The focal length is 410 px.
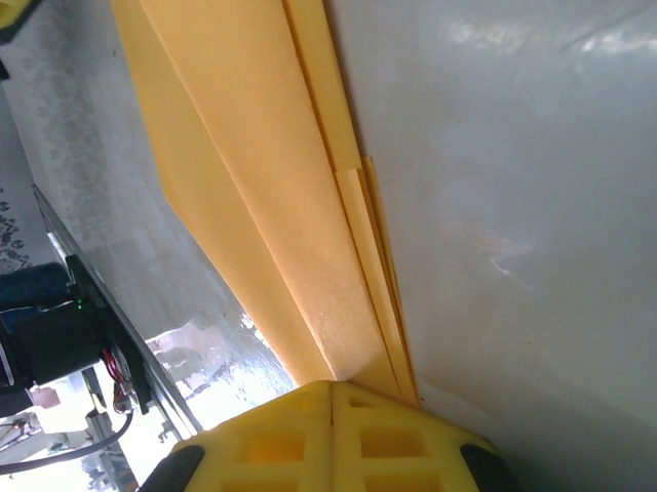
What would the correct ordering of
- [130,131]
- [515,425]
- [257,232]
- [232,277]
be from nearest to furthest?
[515,425] → [257,232] → [232,277] → [130,131]

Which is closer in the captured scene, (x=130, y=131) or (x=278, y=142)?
(x=278, y=142)

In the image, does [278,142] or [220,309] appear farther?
[220,309]

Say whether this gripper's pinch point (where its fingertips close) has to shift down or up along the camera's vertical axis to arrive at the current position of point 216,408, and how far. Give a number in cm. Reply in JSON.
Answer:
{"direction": "down", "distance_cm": 3.8}

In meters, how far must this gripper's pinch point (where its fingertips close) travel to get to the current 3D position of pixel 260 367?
0.042

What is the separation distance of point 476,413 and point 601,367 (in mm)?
23

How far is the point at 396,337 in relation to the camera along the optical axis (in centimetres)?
7.3

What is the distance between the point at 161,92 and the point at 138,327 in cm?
20.1

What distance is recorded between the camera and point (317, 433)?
68mm

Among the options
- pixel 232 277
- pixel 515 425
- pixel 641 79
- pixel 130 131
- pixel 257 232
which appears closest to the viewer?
pixel 641 79

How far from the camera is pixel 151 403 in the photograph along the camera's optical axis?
0.332m

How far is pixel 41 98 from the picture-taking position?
290 millimetres

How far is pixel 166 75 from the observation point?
10.9 cm

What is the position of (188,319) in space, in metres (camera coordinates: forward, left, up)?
(0.174, 0.060, -0.030)

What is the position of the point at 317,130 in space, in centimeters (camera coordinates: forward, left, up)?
(6.9, 0.2, 2.0)

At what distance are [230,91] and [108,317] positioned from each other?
32.4cm

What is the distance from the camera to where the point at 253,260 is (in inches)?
4.23

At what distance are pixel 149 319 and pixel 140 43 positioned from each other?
166 mm

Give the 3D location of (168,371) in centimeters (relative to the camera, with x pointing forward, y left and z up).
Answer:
(24.0, 9.6, -7.3)

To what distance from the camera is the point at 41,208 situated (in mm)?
557

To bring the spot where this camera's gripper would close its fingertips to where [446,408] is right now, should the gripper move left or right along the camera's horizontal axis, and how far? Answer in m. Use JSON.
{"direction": "right", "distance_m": 0.020}

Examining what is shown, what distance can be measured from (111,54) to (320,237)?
0.399 ft

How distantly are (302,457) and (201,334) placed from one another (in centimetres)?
11.2

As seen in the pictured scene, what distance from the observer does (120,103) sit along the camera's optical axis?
6.06 inches

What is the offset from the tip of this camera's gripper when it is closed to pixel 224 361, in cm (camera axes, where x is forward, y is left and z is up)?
(6.1, 4.1, -0.7)

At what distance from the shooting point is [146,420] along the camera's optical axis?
0.377 metres
